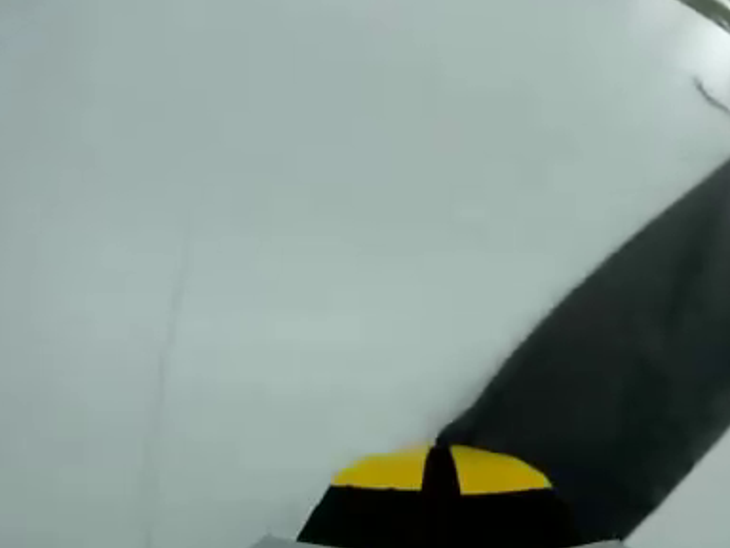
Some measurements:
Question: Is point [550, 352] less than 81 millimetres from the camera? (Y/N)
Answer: N

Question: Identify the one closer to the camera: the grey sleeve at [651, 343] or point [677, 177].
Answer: The grey sleeve at [651, 343] is closer to the camera.

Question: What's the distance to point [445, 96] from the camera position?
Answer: Close to 222 millimetres.

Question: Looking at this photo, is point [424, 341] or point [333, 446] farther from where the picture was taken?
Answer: Point [424, 341] is more distant.

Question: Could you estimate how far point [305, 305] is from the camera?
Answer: Close to 152 millimetres.

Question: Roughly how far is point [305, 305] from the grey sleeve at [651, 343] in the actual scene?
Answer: Around 151 millimetres, point to point.

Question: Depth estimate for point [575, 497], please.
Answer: Approximately 114 millimetres.

